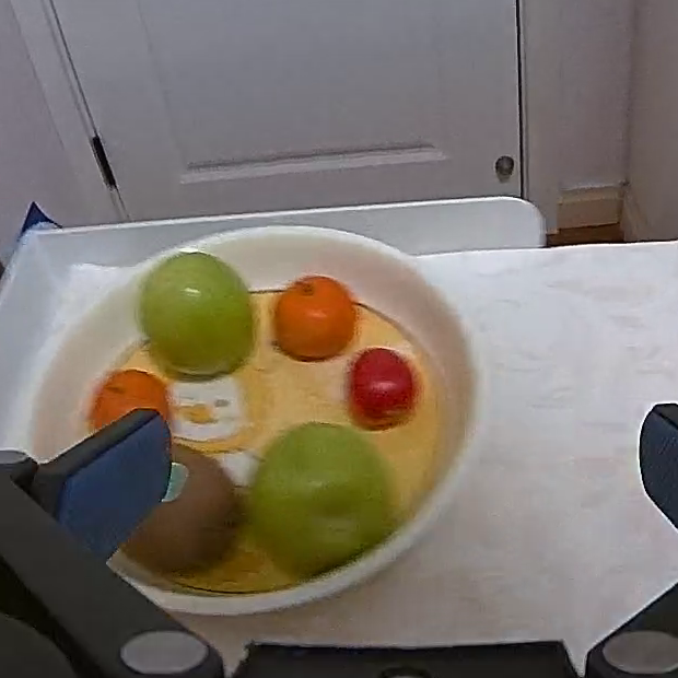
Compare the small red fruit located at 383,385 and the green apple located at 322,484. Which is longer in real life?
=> the green apple
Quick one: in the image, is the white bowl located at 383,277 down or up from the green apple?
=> up
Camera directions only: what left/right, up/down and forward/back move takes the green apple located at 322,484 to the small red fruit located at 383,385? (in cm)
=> right: 2.0 cm, up: 2.4 cm and forward: 6.0 cm
